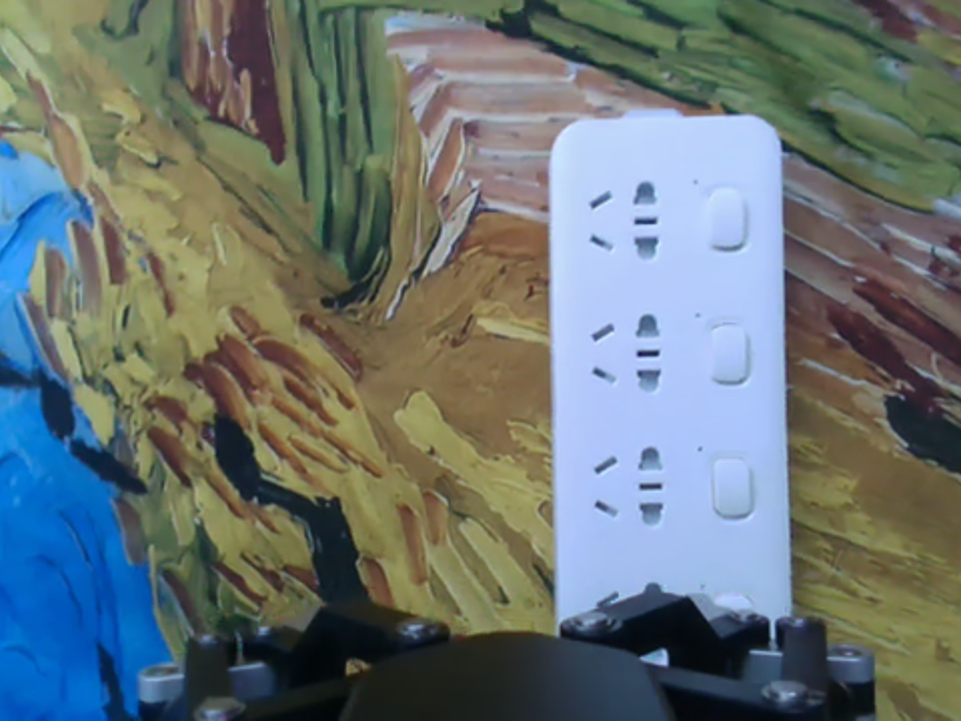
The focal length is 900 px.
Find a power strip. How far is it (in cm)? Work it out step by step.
Position in the image: (667, 309)
Opposite edges: (554, 367), (784, 363)
Size in the image = sqrt((784 - 554)^2 + (367 - 363)^2) = 230 px
Physical size ≈ 7.3 cm
Depth = focal length * physical size / size in the image = 900 * 7.3 / 230 = 28.6 cm
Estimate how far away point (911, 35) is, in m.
0.31
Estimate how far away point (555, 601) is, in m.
0.31
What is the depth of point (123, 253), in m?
0.31
